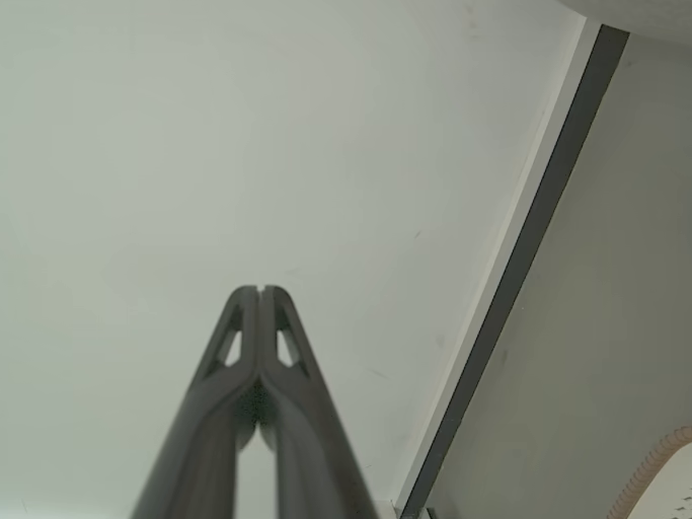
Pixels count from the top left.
[INFO] nearer to lens (the spot at pixel column 216, row 120 / the spot at pixel column 104, row 474): The spot at pixel column 216, row 120.
[INFO] camera-to-spot at pixel column 335, row 116 distance: 25.3 inches.
[INFO] distance camera to the spot at pixel column 433, row 235: 30.1 inches.
[INFO] the spot at pixel column 361, row 431 z distance from camera: 37.7 inches.
[INFO] est. distance the spot at pixel column 433, row 235 to the spot at pixel column 335, row 116: 9.4 inches.
[INFO] more distant of the spot at pixel column 157, row 314 / the spot at pixel column 155, row 26: The spot at pixel column 157, row 314.
[INFO] the spot at pixel column 155, row 26 to the spot at pixel column 157, row 314 straight line: 16.3 inches.
[INFO] point-to-point distance the spot at pixel column 361, row 431–the spot at pixel column 104, row 474: 20.2 inches.
